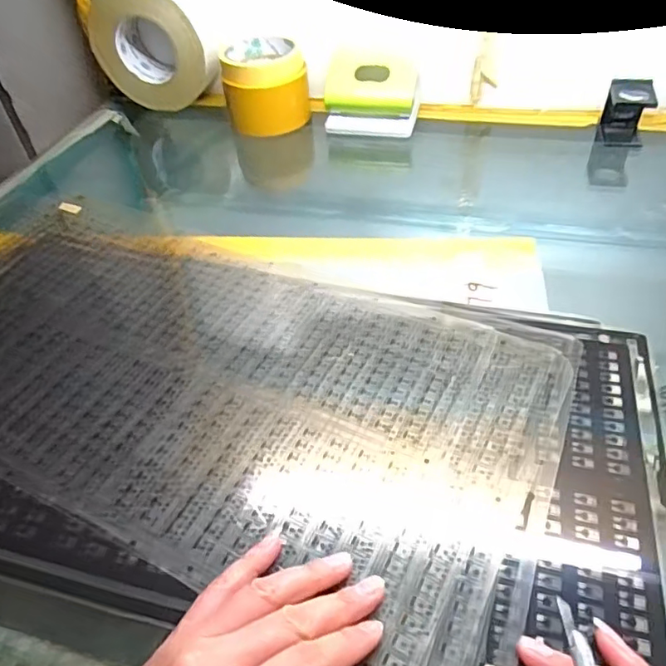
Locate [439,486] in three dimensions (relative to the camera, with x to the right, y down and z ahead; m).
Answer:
(0.060, 0.087, 0.310)

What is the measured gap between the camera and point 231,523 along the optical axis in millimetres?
303

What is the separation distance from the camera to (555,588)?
0.885 feet

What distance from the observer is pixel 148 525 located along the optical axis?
0.306 meters

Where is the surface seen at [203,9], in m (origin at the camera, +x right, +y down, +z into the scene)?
(-0.149, -0.372, 0.628)

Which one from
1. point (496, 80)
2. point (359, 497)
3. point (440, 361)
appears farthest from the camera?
point (496, 80)

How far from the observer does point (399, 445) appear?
12.99 inches

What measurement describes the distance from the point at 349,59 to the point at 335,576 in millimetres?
548

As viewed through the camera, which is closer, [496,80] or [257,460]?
[257,460]

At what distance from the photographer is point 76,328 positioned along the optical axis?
42.4 cm

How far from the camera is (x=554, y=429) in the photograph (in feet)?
1.090

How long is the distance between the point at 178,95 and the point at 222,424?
498 mm

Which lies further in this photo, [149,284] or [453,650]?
[149,284]

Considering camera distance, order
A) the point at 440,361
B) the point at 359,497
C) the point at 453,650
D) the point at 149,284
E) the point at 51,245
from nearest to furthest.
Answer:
the point at 453,650, the point at 359,497, the point at 440,361, the point at 149,284, the point at 51,245

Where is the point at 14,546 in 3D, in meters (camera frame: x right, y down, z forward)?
(-0.181, 0.121, 0.310)

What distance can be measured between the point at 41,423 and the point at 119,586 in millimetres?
131

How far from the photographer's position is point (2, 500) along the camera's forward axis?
0.325 metres

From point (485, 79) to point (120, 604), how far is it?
0.623 meters

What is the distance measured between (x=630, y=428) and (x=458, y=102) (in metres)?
0.454

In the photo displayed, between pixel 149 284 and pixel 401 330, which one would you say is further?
pixel 149 284

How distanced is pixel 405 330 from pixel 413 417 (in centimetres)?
7.6

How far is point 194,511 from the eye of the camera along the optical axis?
309 millimetres

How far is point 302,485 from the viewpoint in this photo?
316mm
